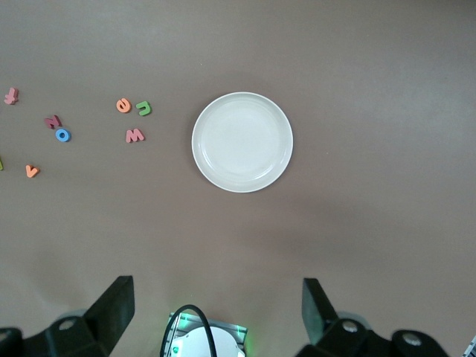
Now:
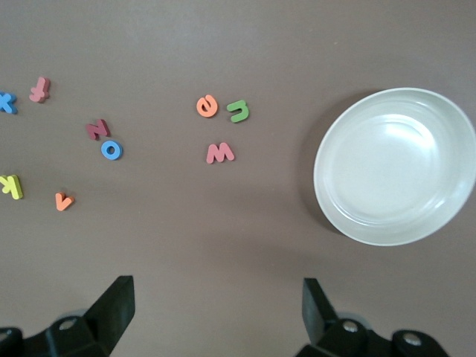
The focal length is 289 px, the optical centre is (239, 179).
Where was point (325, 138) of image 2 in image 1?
[195, 124]
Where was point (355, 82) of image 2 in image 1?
[215, 89]
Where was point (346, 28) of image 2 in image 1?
[206, 55]
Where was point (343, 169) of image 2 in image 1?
[213, 144]
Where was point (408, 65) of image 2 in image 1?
[246, 77]
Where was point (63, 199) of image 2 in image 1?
[31, 169]
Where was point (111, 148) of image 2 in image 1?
[63, 134]
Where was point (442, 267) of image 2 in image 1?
[286, 206]
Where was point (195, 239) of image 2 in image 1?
[123, 194]
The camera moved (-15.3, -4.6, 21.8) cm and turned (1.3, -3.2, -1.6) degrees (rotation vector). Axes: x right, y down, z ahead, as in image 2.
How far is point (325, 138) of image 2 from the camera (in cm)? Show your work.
Match in image 1: (195, 124)
Lens distortion: small
With the camera's turn undone = (195, 124) rotated by (-1.3, 3.2, 1.6) degrees = (213, 130)
Shift in x = 213 - 325 = -112 px
Pixels from centre = 213 - 239 = -26 px
Depth = (focal length * move right - pixels from centre * move ahead) / shift = (289 * (-15.3) - (-26) * 21.8) / (-112) = (-4421.7 - (-566.8)) / (-112) = -3854.9 / (-112) = 34.4 cm
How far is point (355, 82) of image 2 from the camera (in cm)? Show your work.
Match in image 1: (215, 89)
Lens distortion: small
With the camera's turn undone = (215, 89) rotated by (-1.3, 3.2, 1.6) degrees = (234, 96)
Shift in x = 234 - 355 = -121 px
Pixels from centre = 234 - 239 = -5 px
Depth = (focal length * move right - pixels from centre * move ahead) / shift = (289 * (-15.3) - (-5) * 21.8) / (-121) = (-4421.7 - (-109)) / (-121) = -4312.7 / (-121) = 35.6 cm
